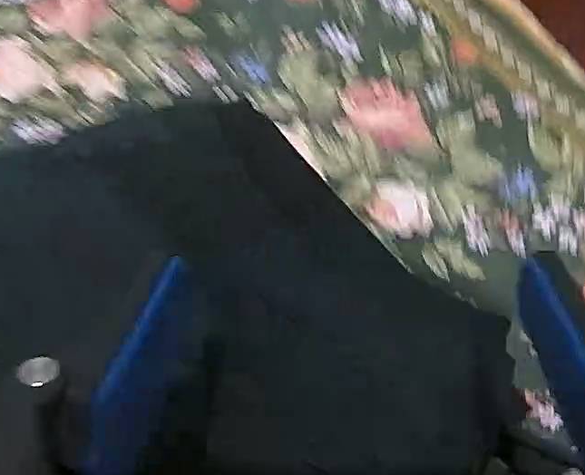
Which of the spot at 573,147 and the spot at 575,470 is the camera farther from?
the spot at 573,147
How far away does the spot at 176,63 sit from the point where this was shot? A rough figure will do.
around 332 mm
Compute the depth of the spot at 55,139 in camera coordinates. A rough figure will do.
around 267 mm
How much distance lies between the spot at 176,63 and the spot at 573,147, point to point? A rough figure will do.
around 262 mm
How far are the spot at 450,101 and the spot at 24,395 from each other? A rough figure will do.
around 319 mm
